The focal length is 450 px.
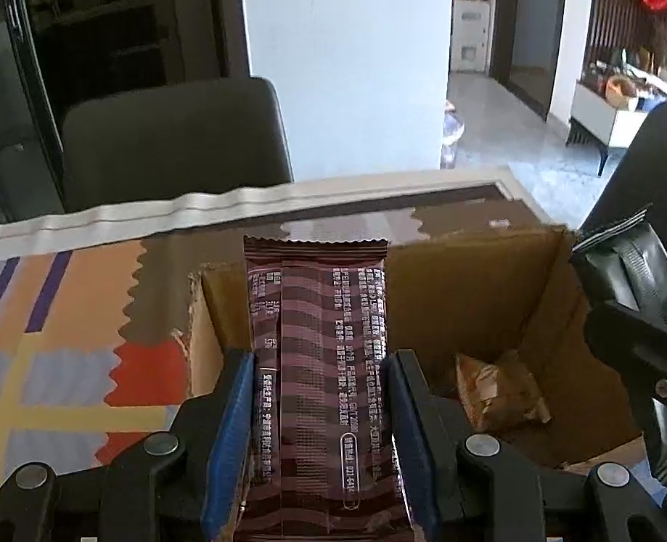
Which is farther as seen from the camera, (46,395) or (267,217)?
(267,217)

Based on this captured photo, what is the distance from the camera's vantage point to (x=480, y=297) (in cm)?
28.5

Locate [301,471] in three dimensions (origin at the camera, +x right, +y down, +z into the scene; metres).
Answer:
(-0.008, 0.053, 0.109)

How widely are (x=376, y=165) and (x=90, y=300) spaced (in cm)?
116.5

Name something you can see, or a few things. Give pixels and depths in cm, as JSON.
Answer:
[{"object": "maroon striped snack packet", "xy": [319, 395], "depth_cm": 11.8}, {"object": "open cardboard box", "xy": [479, 286], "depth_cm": 27.6}, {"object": "small brown snack packet", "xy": [501, 389], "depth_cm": 28.8}, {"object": "dark packet", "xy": [628, 264], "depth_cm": 11.7}]

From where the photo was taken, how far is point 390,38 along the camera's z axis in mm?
1166

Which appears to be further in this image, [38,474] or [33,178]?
[33,178]

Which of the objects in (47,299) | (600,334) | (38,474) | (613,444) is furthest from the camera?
(47,299)

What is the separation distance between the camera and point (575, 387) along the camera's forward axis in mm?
267

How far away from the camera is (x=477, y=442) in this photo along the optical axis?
0.08m

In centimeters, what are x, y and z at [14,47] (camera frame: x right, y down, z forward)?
(-104.5, -72.0, 104.5)

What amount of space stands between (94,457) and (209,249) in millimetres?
265

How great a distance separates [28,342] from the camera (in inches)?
15.08

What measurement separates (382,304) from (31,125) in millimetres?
1666

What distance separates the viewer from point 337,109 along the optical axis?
129.9 cm

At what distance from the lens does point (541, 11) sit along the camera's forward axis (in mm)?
2581

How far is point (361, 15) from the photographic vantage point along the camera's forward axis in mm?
1110
